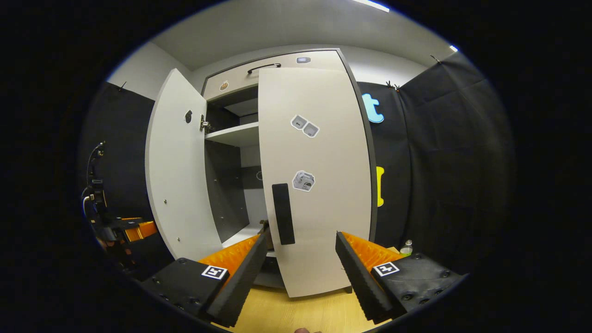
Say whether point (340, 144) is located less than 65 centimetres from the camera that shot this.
Yes
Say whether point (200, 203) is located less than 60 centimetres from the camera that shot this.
Yes
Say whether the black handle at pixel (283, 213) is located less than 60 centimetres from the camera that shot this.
Yes
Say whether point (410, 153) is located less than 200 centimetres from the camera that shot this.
Yes
